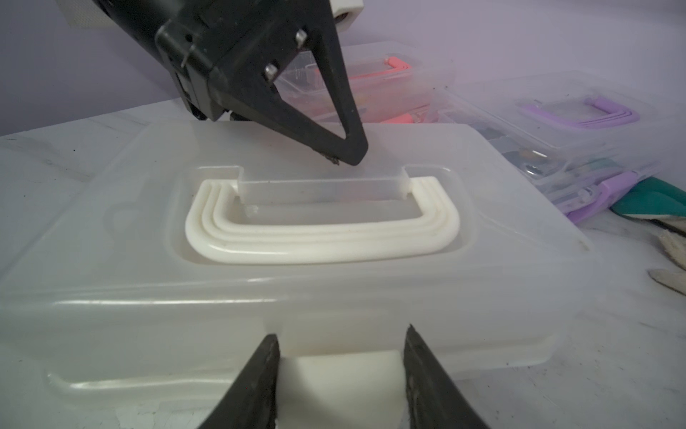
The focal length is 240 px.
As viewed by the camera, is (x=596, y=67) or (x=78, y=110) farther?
(x=78, y=110)

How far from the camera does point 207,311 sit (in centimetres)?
9.1

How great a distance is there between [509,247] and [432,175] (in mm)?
54

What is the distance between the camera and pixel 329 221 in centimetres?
12.8

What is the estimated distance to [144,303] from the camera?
0.285 ft

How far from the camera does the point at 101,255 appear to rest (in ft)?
0.314

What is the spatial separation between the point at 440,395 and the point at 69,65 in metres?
0.670

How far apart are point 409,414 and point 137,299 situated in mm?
107

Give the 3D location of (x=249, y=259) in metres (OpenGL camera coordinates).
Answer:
(-0.038, -0.019, -0.101)

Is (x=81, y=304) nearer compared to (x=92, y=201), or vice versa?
(x=81, y=304)

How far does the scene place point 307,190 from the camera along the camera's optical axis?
0.132 metres

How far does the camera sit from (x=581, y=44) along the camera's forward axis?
32.9 centimetres

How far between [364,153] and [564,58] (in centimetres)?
40.9

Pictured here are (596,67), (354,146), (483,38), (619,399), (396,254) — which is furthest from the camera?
(483,38)

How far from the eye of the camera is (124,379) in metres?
0.105

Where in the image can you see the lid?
(111, 230)

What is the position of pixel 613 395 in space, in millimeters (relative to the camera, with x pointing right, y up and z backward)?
(213, -134, -186)

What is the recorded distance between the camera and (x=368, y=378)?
7.9cm
